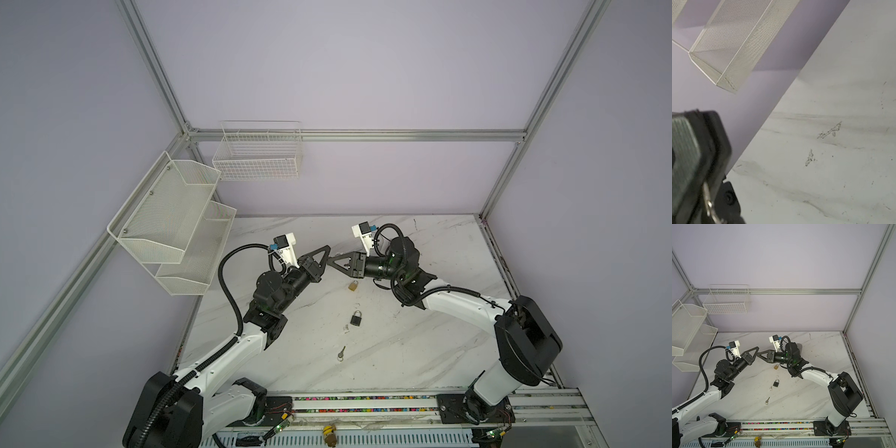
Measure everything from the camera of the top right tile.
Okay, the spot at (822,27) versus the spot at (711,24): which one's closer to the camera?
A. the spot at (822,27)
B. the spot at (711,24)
B
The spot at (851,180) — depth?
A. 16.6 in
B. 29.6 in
A
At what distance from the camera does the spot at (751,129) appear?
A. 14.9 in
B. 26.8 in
B
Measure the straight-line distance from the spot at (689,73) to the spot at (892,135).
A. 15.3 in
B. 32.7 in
A
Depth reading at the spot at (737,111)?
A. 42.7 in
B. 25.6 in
B
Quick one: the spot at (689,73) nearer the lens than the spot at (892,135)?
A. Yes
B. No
B
